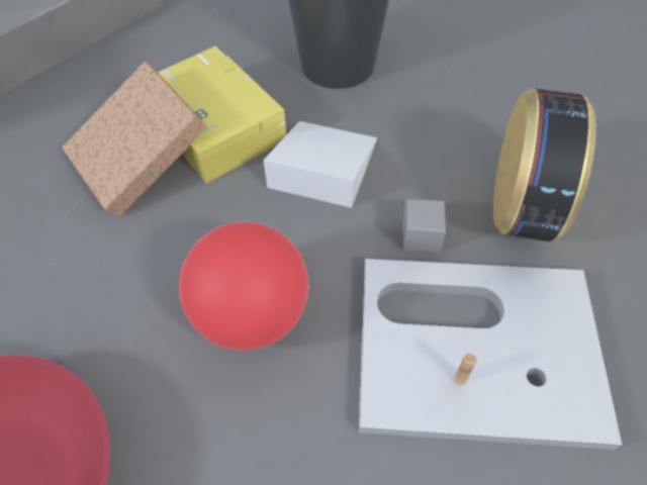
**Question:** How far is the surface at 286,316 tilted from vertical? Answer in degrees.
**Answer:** 12

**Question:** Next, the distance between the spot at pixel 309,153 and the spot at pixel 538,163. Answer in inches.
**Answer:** 5.7

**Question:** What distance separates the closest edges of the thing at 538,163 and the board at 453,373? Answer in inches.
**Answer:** 0.6

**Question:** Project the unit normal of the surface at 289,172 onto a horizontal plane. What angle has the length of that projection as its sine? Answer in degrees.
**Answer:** 89

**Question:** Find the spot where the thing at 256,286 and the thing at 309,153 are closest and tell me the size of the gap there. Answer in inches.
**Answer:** 2.3

